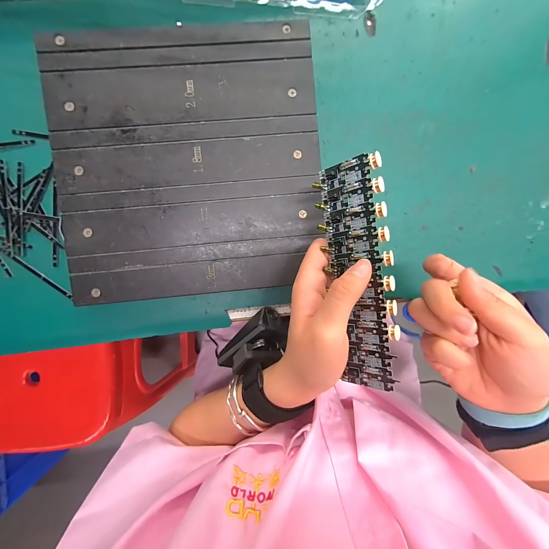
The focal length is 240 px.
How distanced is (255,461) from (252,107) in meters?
0.29

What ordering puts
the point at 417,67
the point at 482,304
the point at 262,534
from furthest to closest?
the point at 417,67
the point at 482,304
the point at 262,534

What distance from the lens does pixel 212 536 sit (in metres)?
0.14

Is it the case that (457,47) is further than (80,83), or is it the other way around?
(457,47)

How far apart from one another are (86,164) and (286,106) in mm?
180

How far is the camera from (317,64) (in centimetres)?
22.7

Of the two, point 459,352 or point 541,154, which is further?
point 541,154

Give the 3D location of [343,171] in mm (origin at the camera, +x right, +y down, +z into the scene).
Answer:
(48, -72, 168)

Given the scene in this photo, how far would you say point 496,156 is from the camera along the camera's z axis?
240 millimetres

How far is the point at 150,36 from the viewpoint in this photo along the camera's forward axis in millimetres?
207

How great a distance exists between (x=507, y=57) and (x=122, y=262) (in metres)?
0.41

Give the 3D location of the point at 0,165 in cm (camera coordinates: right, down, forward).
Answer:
(-24.1, -9.6, 21.3)

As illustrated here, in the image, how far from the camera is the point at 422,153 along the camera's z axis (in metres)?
0.24

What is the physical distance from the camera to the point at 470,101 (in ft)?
0.77

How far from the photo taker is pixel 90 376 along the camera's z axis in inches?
18.31

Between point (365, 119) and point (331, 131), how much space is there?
34 millimetres

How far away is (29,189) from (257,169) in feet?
0.68

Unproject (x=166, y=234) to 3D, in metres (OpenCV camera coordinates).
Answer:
(-0.095, -0.035, 0.214)

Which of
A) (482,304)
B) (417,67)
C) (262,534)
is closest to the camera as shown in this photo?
(262,534)

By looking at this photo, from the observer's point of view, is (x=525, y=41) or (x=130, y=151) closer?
(x=130, y=151)

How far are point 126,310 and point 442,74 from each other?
0.38m

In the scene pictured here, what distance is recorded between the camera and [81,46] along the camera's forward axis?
0.20m

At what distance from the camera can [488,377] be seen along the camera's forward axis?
0.568 feet
